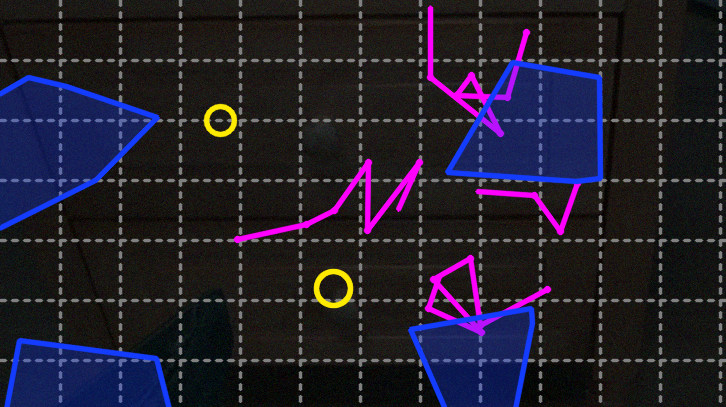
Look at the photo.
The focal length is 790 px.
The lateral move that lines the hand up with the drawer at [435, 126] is 3.3 centimeters to the left.
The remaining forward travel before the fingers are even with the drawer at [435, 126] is 36.0 centimeters.
